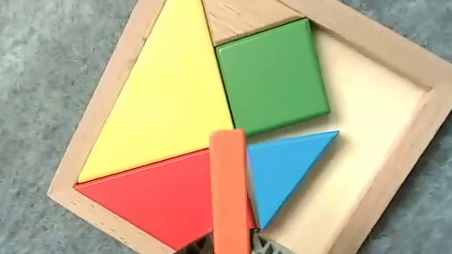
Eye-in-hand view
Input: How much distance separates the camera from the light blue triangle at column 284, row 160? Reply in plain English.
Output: I'd say 15.6 cm.
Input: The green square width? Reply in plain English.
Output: About 3.6 cm.
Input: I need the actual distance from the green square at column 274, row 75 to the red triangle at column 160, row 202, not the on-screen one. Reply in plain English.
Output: About 6.6 cm.
